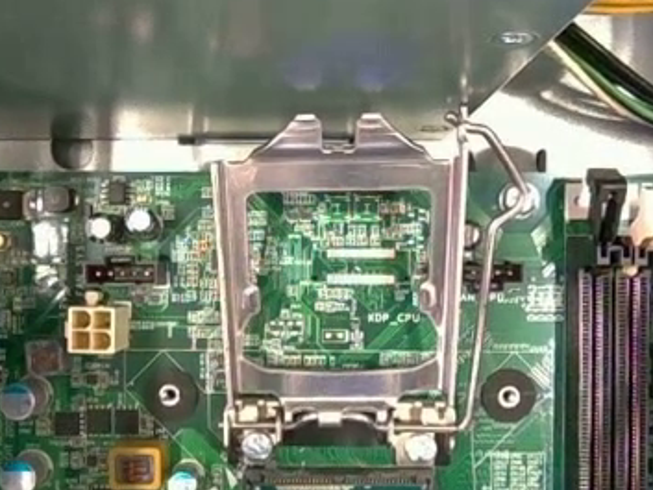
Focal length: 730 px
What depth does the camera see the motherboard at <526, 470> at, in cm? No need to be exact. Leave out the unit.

16

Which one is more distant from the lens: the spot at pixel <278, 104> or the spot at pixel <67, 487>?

spot at pixel <67, 487>

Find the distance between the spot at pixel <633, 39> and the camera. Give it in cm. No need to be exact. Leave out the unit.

18

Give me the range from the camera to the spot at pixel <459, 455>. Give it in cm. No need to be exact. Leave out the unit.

16

